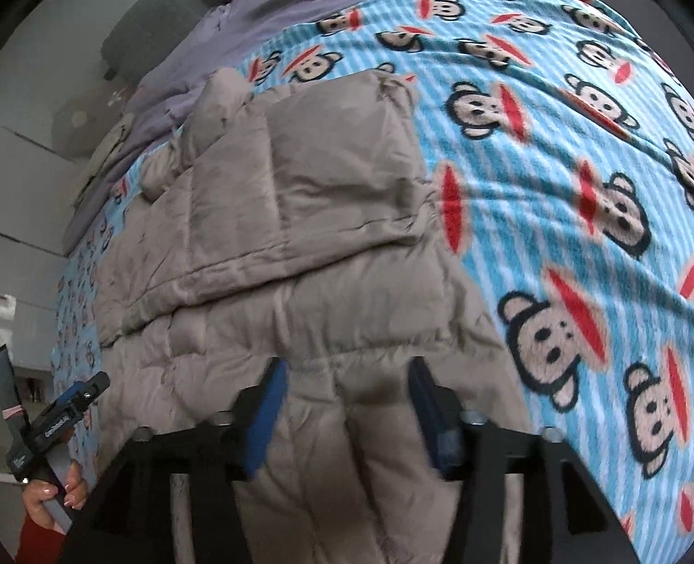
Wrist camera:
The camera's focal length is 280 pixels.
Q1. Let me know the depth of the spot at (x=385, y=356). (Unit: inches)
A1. roughly 6.1 inches

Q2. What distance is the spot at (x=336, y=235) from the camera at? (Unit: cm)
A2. roughly 16.5 centimetres

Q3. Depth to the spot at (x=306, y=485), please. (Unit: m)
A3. roughly 0.141 metres

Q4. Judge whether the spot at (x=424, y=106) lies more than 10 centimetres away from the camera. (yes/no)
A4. yes

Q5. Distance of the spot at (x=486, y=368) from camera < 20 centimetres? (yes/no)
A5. yes

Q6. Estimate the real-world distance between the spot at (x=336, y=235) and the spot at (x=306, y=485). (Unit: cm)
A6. roughly 15.7 centimetres

